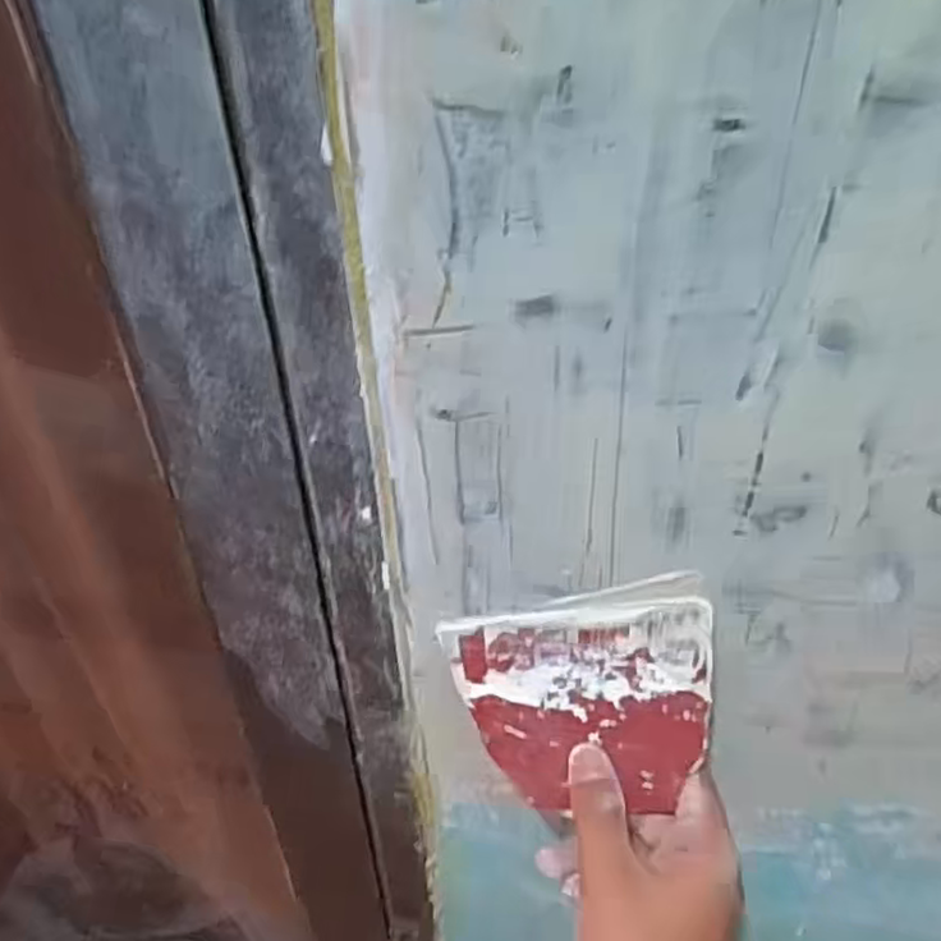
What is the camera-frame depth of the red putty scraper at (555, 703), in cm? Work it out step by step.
Edges: (435, 633), (714, 633)
Physical span across the view: about 13.2 cm
Span in pixels = 714 - 435 = 279 px
Focal length: about 840 px
Distance from the camera = focal length * physical span / span in pixels = 840 * 13.2 / 279 = 39.7 cm
